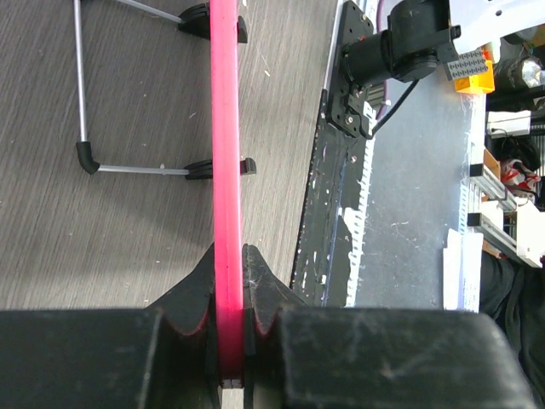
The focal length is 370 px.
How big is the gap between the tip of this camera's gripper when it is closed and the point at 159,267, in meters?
0.20

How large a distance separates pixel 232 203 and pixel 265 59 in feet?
1.26

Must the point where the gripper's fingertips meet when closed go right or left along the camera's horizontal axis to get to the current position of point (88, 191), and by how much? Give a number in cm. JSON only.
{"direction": "left", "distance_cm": 13.0}

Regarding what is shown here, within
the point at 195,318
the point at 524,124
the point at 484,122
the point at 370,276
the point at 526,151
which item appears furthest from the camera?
the point at 526,151

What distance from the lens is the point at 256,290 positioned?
3.69 inches

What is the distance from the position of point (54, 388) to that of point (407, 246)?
656 mm

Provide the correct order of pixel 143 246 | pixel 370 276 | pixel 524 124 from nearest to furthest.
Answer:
1. pixel 143 246
2. pixel 370 276
3. pixel 524 124

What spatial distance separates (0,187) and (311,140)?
34.8 cm

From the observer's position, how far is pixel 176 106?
343 millimetres

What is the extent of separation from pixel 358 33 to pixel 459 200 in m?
0.44

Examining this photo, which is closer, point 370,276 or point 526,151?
point 370,276

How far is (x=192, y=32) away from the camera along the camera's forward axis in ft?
1.18

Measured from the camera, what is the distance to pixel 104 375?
3.0cm

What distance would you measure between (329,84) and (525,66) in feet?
10.57

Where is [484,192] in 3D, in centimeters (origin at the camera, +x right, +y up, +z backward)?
(49.5, 2.9, -91.2)

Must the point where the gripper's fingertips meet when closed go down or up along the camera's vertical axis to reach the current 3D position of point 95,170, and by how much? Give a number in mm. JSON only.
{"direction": "up", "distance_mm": 46}

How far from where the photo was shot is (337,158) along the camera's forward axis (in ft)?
1.69

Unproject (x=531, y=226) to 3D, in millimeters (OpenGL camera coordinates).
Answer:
(660, -56, -999)

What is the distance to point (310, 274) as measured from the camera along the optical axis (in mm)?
462

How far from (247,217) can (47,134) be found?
207mm

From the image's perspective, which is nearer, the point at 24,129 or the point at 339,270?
the point at 24,129

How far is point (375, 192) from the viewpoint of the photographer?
58.0 cm

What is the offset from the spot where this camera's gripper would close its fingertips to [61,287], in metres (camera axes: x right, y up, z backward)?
(-0.142, -0.044, -0.114)

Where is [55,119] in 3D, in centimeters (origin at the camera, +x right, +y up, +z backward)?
(-16.6, 6.5, -26.7)

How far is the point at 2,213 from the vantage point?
0.783ft

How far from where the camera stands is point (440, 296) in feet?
2.33

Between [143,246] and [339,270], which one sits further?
[339,270]
